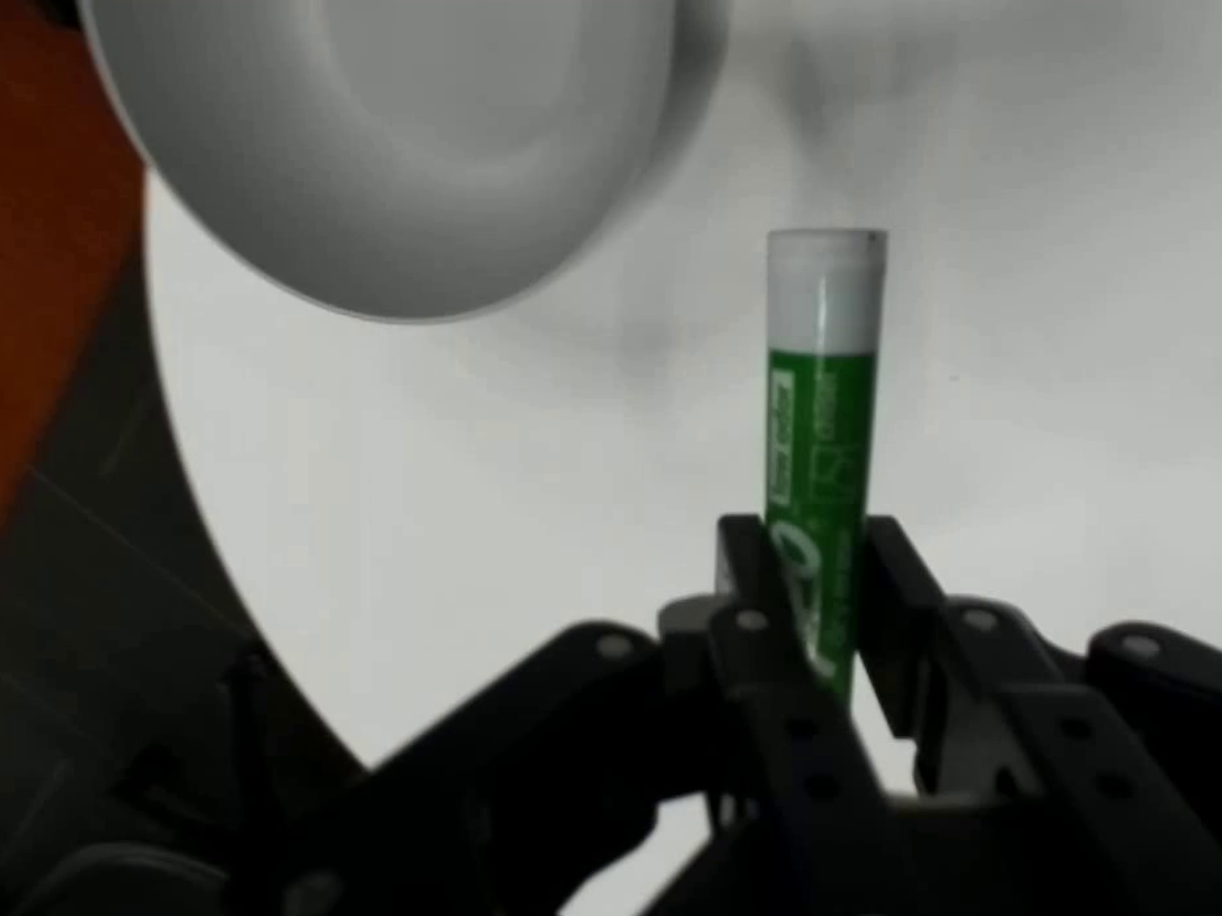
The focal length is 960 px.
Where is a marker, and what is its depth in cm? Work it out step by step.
Pixel: (822, 432)
Endpoints: (766, 467), (870, 469)
Apparent size = √((870 - 766)² + (469 - 467)²) = 104 px
Real size ≈ 1.6 cm
Distance = focal length · real size / apparent size = 960 · 1.6 / 104 = 14.8 cm
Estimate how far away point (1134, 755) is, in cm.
9.3
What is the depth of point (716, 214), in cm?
33.2
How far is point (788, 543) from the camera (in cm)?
15.5
